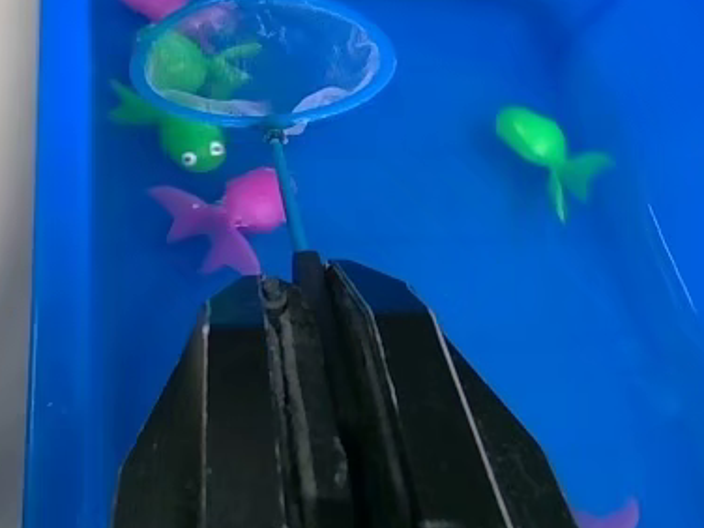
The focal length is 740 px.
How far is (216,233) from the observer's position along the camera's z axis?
0.191m

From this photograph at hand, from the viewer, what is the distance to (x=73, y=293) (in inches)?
4.94

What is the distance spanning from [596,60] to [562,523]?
22.0cm

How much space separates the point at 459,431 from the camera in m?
0.065

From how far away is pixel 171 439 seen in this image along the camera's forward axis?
0.063m

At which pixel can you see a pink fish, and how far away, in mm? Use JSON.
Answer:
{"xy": [221, 214], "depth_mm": 192}

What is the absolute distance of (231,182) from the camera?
0.647 ft

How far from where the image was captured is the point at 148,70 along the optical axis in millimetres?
171

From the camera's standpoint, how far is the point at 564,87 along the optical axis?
0.840 feet

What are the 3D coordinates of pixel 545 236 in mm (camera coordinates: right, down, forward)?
(57, -8, 229)

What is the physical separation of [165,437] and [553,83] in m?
0.224

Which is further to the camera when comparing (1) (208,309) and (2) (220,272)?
(2) (220,272)

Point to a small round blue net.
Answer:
(264,60)

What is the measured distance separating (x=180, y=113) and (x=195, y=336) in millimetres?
105

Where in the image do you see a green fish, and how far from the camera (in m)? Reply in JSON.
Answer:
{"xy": [186, 135], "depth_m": 0.196}

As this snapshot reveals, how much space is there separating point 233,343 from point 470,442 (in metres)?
0.023

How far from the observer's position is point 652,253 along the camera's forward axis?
9.22 inches

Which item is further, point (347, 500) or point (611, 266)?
point (611, 266)

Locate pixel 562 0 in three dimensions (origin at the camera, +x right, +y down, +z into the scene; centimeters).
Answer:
(7.3, -9.2, 26.1)

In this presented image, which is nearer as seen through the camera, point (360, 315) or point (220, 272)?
point (360, 315)
